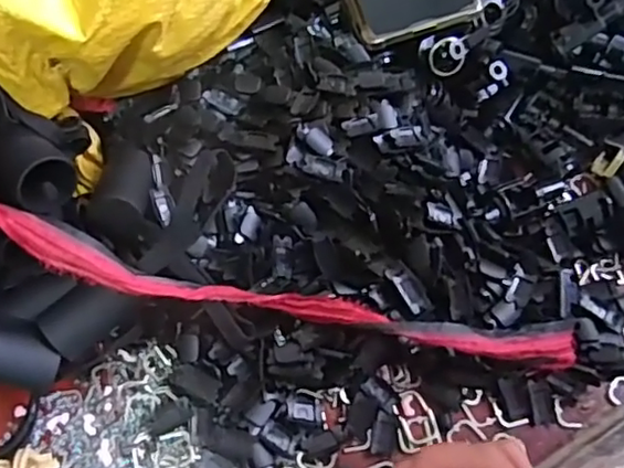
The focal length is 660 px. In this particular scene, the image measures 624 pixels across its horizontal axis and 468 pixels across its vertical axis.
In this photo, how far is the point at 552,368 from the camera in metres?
0.378

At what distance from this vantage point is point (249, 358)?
36.3cm

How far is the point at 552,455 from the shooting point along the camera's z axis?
0.364 m

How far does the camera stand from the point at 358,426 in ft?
1.203

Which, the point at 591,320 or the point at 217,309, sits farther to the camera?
the point at 591,320

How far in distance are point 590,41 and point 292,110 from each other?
20.0 centimetres

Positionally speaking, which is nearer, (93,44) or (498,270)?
(93,44)

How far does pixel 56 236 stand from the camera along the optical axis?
314mm

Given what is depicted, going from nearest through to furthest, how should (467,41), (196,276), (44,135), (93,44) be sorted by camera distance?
1. (93,44)
2. (44,135)
3. (196,276)
4. (467,41)

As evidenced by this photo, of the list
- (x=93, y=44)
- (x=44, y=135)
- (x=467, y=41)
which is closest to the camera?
(x=93, y=44)

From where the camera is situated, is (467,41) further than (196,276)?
Yes

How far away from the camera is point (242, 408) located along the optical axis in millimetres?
355

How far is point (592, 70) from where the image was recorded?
44.4cm

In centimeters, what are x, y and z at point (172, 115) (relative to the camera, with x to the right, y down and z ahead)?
(-8.6, -7.4, 40.5)

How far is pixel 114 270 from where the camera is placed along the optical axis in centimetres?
32.6

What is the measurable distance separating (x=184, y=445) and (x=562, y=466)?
0.201 meters

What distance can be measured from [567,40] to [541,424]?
242 mm

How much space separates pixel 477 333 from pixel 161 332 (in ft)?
0.575

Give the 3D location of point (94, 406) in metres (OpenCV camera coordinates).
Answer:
(-0.120, 0.095, 0.360)

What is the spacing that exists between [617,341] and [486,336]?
93 millimetres

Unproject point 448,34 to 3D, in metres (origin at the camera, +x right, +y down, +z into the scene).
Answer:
(0.090, -0.131, 0.434)

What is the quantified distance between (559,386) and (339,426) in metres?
0.128

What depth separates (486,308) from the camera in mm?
381
